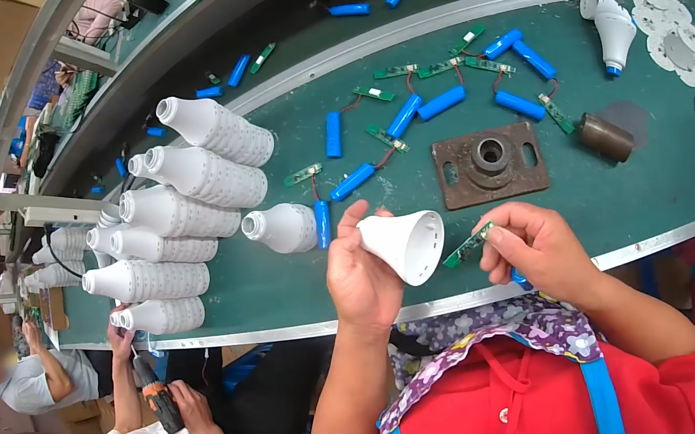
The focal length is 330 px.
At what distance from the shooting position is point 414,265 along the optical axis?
29.5cm

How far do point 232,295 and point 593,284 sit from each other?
0.499 metres

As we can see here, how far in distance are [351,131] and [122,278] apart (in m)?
0.387

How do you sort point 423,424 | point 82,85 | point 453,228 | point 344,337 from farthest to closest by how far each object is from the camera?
1. point 82,85
2. point 453,228
3. point 344,337
4. point 423,424

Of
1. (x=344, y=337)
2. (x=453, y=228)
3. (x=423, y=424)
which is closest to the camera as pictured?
(x=423, y=424)

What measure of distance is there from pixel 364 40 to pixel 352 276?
370mm

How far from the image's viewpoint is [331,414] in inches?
11.71

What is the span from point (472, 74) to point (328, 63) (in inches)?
8.56

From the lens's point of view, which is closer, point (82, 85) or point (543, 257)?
point (543, 257)

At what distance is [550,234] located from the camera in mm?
223

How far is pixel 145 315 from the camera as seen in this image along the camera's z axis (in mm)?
427

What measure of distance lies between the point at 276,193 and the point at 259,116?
140 millimetres

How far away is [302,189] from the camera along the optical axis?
473mm

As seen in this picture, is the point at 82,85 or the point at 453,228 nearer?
the point at 453,228

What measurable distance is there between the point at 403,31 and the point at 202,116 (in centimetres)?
31.0

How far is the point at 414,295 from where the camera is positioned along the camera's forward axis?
39.6 cm

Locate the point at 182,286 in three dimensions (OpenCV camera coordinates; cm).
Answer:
(-26.9, 10.9, 47.6)

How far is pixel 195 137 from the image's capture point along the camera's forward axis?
1.211 feet

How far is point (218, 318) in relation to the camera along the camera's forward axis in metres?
0.525

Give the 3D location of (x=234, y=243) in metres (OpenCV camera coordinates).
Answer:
(-0.186, 0.042, 0.516)

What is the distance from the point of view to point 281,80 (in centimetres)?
49.7

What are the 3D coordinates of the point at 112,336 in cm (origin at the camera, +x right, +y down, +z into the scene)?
(-55.1, 26.7, 57.6)
